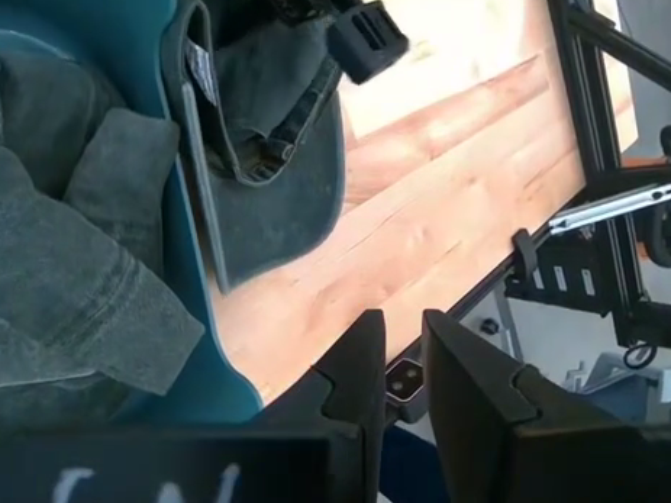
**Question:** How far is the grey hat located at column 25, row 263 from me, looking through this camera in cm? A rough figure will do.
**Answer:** 18 cm, roughly.

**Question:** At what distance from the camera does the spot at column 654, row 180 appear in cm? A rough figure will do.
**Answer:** Looks like 58 cm.

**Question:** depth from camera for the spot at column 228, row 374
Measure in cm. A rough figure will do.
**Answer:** 26 cm, roughly.

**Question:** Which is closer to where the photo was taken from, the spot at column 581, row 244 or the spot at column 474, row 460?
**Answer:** That's the spot at column 474, row 460.

